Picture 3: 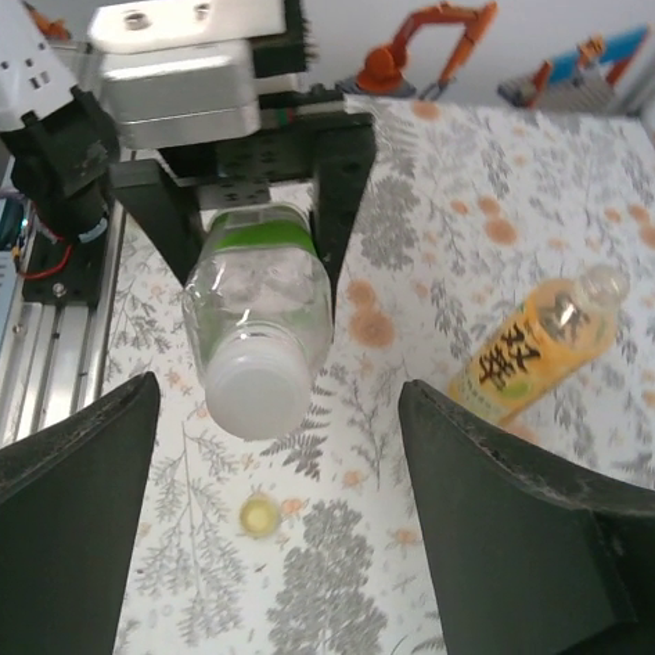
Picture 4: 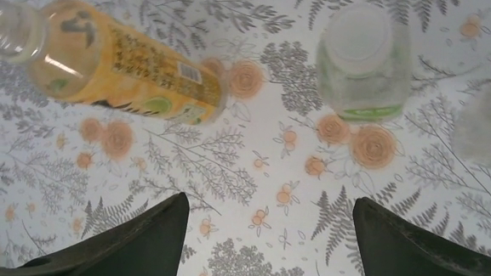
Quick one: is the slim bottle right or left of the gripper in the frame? left
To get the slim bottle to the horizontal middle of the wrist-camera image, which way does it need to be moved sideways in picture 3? left
